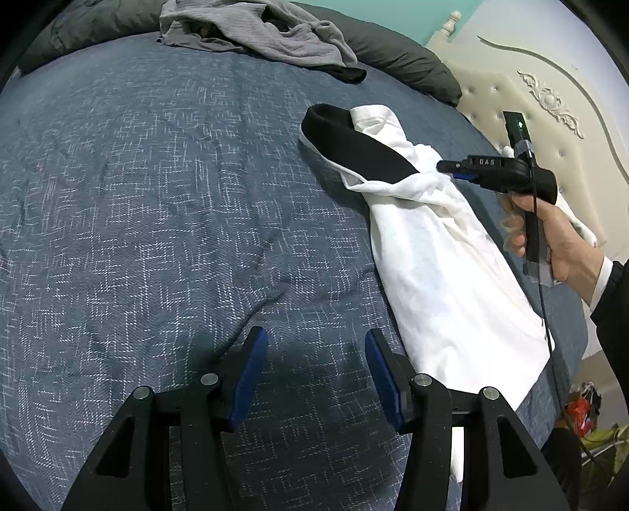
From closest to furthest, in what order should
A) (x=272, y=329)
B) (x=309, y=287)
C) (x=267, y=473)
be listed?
(x=267, y=473) → (x=272, y=329) → (x=309, y=287)

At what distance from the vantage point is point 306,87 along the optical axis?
31.1 cm

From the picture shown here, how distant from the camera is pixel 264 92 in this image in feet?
0.814

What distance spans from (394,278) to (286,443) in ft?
0.418

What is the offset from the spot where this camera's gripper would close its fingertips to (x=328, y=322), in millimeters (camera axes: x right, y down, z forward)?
(10, -3, 20)

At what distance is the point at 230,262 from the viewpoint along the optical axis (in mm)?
136

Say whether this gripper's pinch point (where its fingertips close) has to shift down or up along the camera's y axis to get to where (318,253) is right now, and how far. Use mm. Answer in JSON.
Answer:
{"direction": "up", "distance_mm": 47}

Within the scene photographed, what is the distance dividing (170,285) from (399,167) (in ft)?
0.589

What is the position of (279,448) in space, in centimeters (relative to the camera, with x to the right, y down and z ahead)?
(-1.7, 8.8, 9.8)

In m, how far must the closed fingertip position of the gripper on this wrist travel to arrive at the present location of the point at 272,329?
0.023

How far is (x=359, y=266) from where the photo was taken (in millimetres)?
177

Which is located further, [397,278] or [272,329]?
[397,278]

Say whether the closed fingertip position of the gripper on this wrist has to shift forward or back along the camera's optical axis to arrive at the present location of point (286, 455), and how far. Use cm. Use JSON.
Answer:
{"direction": "back", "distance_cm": 3.4}

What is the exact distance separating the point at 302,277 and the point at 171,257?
0.083 meters

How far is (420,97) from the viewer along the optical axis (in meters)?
0.680

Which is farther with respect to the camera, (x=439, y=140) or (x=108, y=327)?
(x=439, y=140)

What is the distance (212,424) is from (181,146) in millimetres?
191

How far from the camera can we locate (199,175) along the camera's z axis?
152mm

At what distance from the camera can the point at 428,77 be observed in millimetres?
647

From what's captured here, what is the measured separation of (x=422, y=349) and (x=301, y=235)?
0.374 feet

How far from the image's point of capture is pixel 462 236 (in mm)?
202

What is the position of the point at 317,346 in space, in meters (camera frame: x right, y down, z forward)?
(0.003, 0.044, 0.139)

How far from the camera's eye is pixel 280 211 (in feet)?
0.558

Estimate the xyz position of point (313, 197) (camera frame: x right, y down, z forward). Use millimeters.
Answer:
(0, -58, 188)

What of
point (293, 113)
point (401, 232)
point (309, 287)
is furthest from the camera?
point (293, 113)

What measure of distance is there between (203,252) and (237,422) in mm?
99

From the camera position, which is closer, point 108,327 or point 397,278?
point 108,327
